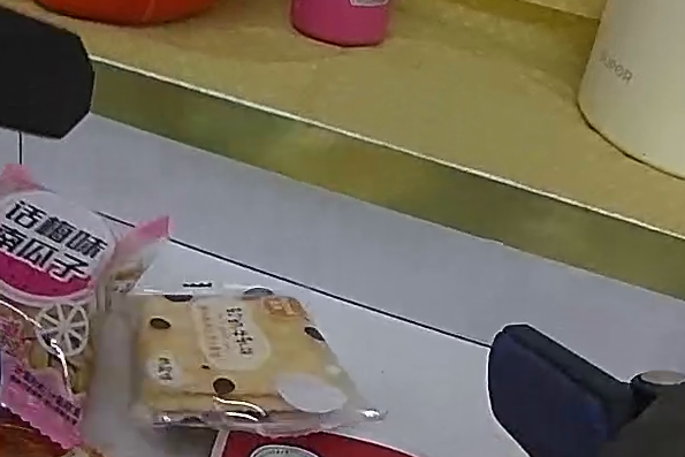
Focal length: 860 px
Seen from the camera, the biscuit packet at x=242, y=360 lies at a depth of 24.4 centimetres.
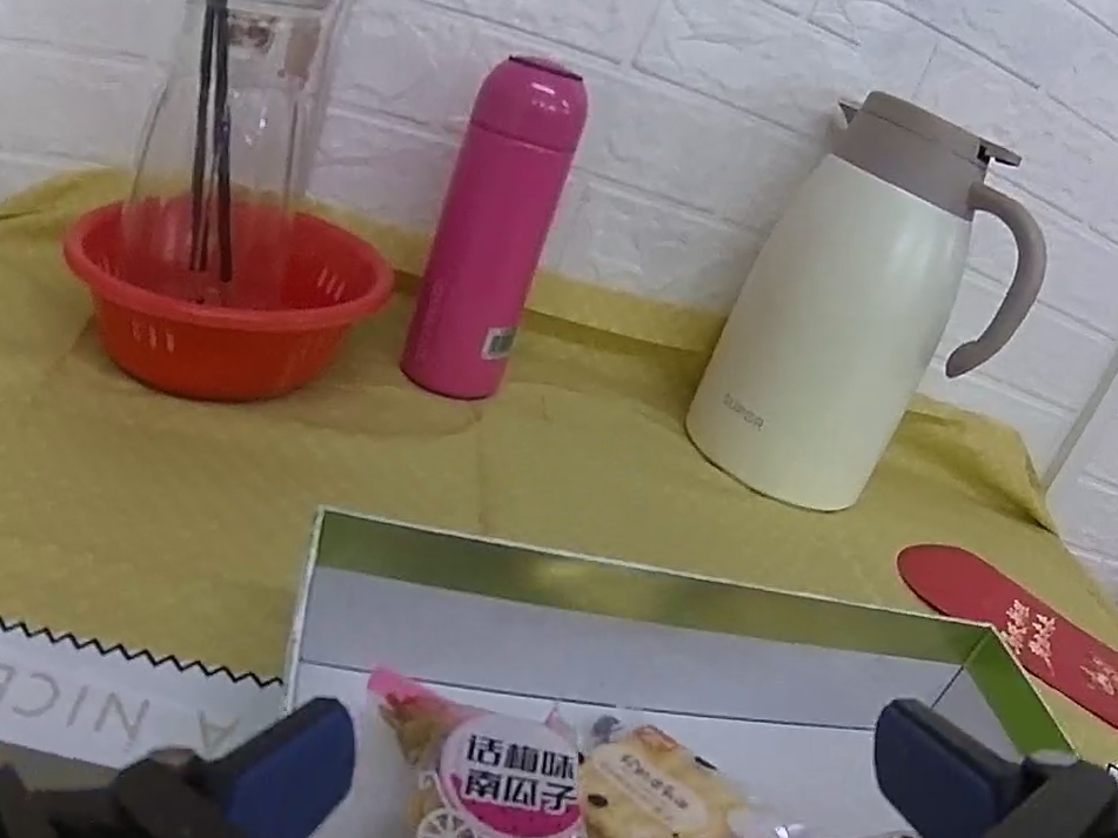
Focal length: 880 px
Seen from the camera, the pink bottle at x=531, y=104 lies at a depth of 42.4 centimetres.
